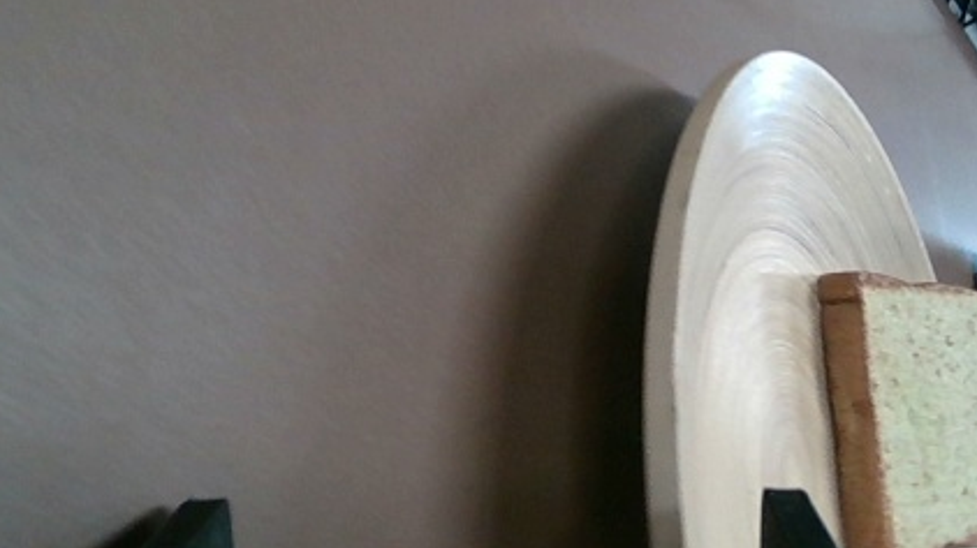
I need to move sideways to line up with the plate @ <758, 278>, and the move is 8.0 centimeters right.
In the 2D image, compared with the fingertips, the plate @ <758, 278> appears higher.
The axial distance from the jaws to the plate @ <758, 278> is 14.9 centimeters.
